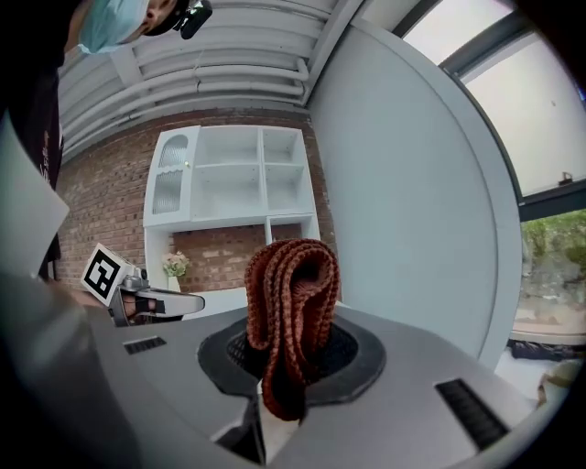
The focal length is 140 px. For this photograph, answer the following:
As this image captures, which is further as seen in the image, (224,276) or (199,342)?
(224,276)

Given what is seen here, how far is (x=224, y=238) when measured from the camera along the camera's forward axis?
95.3cm

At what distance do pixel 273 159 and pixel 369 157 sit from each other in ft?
2.398

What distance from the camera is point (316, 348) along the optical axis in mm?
65

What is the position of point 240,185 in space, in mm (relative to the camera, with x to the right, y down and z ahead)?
(-401, -357, 966)

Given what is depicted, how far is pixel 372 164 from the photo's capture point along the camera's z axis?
717mm

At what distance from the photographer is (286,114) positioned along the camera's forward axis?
126.4 cm

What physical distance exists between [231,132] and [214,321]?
112.0cm

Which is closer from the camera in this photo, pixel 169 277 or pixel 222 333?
pixel 222 333

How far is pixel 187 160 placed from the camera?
2.077ft

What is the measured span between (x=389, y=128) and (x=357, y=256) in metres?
0.835

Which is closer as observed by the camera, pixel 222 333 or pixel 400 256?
pixel 222 333

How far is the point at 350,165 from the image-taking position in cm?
90.7

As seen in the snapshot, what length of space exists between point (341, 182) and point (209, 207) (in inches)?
39.93

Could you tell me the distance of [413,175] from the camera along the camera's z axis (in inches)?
19.47

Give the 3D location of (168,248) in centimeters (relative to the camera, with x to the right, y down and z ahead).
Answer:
(-86.6, 10.6, 75.5)

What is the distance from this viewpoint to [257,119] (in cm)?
115.9

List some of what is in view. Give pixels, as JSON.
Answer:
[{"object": "cloth", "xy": [290, 302]}]
